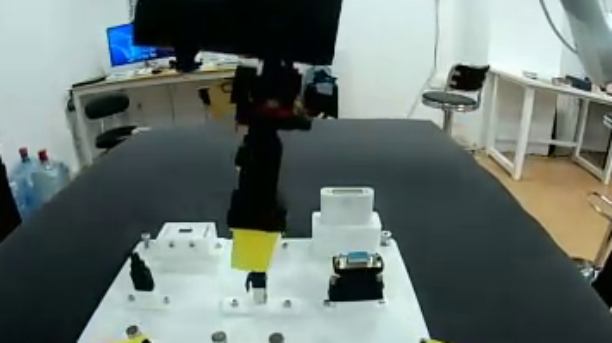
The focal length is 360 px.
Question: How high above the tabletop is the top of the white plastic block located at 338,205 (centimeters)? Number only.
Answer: 6.0

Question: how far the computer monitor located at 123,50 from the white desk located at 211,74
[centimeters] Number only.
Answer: 108.9

